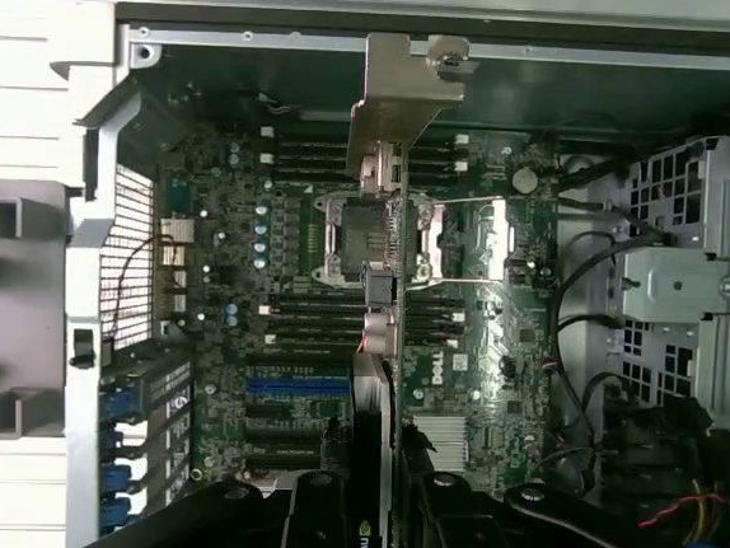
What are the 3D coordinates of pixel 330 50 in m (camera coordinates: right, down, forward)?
(-0.017, -0.109, 0.247)

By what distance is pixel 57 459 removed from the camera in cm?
40.0

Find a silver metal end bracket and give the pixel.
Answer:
[396,94]

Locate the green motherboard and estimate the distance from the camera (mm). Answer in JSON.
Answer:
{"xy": [237, 298], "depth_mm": 390}

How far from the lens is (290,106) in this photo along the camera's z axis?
367mm

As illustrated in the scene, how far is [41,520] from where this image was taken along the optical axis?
397mm

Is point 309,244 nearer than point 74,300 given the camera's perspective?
No

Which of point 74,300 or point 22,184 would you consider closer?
point 74,300

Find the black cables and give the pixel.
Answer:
(584, 318)

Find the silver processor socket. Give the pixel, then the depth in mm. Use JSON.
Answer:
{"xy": [331, 240], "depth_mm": 391}

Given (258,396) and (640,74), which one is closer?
(640,74)

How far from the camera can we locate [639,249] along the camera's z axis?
0.325 m

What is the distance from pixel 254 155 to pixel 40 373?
0.250 meters

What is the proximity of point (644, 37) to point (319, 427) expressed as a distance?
0.327 m

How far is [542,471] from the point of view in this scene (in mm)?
405

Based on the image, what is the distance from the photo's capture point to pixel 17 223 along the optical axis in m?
0.357

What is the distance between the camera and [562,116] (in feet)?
1.200

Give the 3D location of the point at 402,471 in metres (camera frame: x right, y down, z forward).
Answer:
(0.010, 0.051, 0.129)

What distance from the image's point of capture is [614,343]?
1.378 ft

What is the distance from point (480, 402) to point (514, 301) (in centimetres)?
8.5

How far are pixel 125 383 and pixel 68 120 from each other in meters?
0.144
